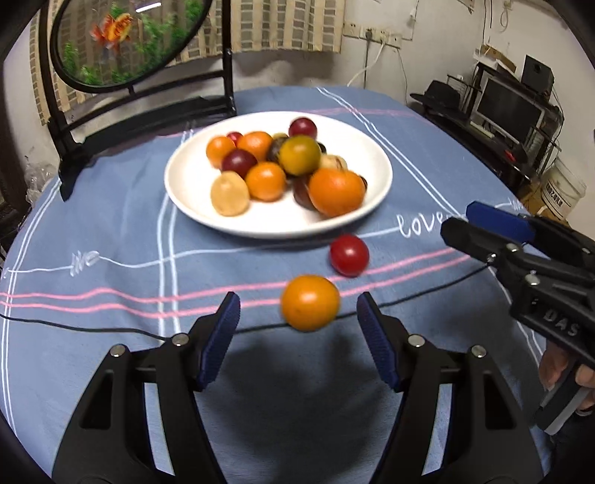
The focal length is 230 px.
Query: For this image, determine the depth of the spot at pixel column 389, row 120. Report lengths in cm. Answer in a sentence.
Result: Measured from the camera, the spot at pixel column 389, row 120 is 37.2 cm away.
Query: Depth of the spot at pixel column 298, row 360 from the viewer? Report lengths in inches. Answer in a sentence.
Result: From the viewpoint of this photo, the spot at pixel column 298, row 360 is 5.3 in away.
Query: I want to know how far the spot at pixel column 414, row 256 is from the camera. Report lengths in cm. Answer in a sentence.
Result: Measured from the camera, the spot at pixel column 414, row 256 is 19.1 cm away.
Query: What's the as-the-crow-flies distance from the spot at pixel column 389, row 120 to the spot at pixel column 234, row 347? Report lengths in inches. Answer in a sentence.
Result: A string stretched from the spot at pixel column 389, row 120 to the spot at pixel column 234, row 347 would measure 17.2 in.
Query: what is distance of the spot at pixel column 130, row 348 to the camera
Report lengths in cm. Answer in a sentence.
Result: The camera sees the spot at pixel column 130, row 348 at a depth of 11.9 cm.
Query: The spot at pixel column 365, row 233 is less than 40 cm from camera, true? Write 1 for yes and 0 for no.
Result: 1
